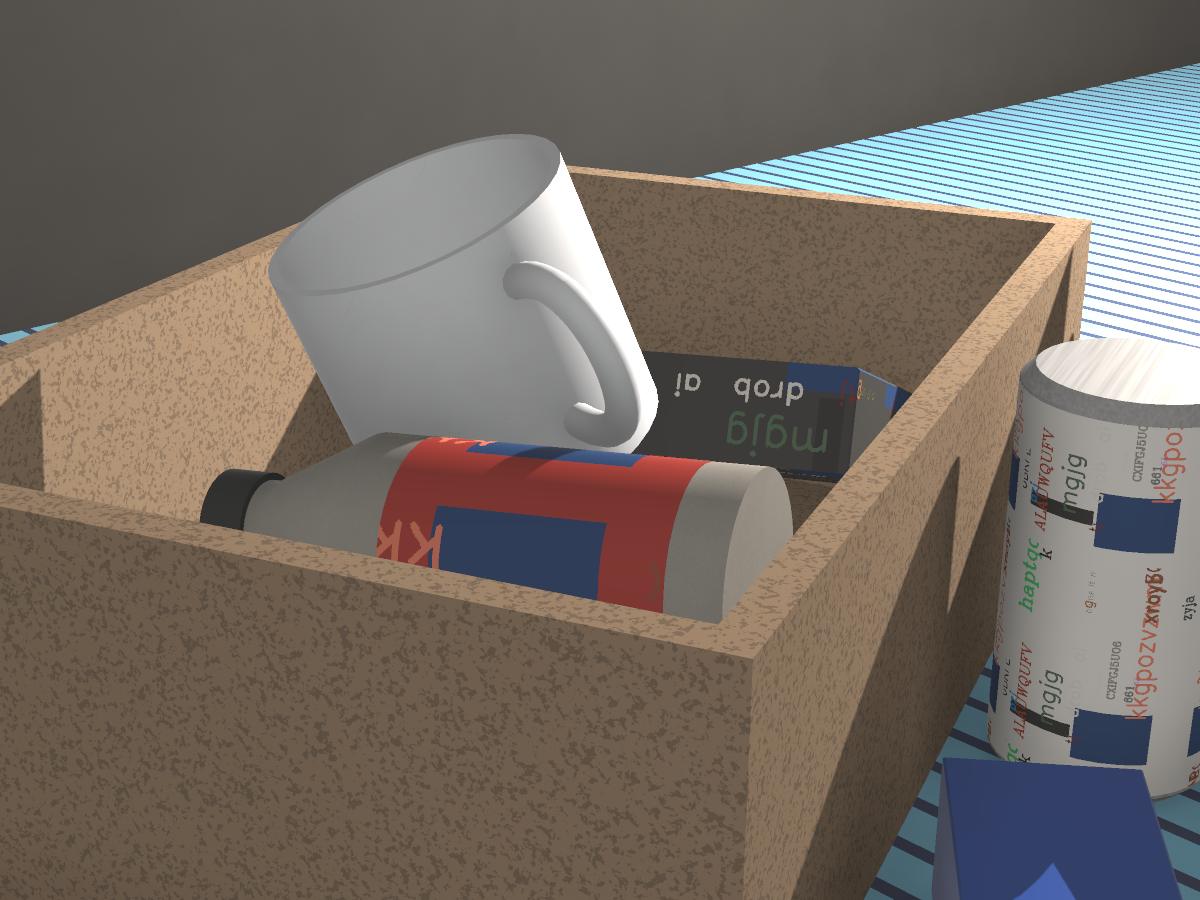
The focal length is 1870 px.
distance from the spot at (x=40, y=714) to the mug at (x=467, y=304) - 6 inches
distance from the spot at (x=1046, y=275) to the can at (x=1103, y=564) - 6 inches
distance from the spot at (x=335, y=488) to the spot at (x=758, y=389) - 7 inches
